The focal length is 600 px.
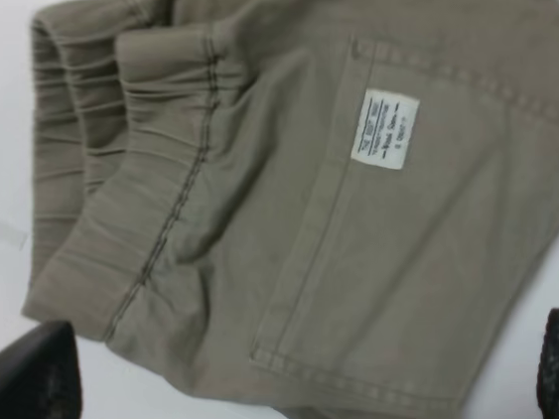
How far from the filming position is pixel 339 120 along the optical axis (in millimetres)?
326

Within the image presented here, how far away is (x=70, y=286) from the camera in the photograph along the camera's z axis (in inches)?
12.25

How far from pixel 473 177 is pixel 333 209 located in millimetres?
86

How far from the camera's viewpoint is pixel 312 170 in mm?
327

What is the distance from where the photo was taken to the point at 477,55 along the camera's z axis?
334 millimetres

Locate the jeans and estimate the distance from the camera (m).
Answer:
(298, 214), 0.325 m

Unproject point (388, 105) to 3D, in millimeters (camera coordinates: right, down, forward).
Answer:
(59, -56, 327)

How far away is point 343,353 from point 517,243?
0.413 feet

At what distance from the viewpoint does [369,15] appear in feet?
1.062

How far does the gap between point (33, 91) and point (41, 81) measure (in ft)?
0.081

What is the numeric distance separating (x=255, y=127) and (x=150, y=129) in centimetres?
5.5

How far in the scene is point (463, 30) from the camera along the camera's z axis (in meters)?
0.333

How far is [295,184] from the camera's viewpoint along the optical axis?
327 mm

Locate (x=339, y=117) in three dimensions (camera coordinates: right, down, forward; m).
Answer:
(0.032, -0.050, 0.326)

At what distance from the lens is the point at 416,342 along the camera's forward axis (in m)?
0.325
